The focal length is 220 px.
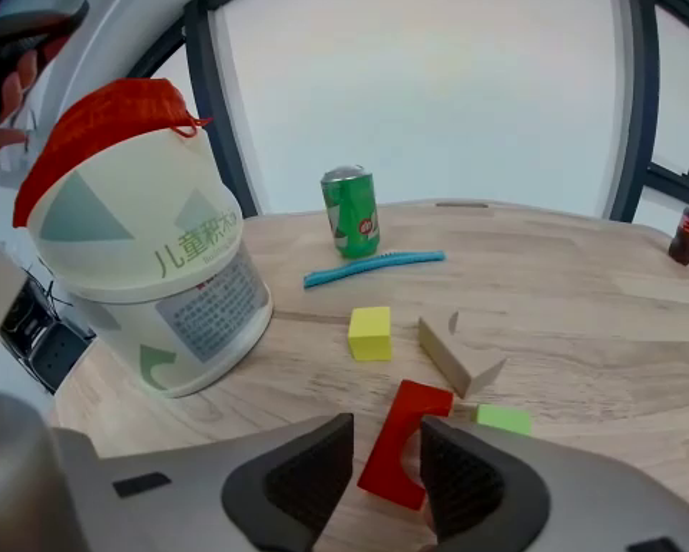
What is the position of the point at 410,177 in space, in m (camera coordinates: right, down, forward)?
(0.240, -0.385, 0.782)

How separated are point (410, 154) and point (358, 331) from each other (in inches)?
31.47

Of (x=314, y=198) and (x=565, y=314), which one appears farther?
(x=314, y=198)

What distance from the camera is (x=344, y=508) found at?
79 mm

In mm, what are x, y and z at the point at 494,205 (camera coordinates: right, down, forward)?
(337, -174, 423)

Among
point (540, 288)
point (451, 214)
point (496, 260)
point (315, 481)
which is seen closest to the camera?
point (315, 481)

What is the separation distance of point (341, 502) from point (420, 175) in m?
0.90

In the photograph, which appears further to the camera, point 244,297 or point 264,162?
point 264,162

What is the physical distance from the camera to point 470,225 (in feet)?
1.11

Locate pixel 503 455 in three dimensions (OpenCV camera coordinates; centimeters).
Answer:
(5.2, 6.0, 4.5)

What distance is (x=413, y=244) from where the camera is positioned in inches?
12.30

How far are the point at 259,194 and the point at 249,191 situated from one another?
5.1cm

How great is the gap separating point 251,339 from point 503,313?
239 millimetres

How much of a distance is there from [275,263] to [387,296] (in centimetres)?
21.2

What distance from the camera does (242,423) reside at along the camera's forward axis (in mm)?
134

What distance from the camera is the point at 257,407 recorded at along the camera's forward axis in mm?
144

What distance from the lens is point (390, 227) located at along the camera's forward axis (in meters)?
0.39

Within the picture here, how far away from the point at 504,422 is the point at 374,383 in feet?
0.29

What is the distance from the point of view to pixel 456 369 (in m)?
0.11

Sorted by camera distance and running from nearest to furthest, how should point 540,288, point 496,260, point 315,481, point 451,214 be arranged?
point 315,481, point 540,288, point 496,260, point 451,214

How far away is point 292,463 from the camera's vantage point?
0.187 feet

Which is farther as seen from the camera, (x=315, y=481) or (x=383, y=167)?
(x=383, y=167)

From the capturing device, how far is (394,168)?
2.578 ft
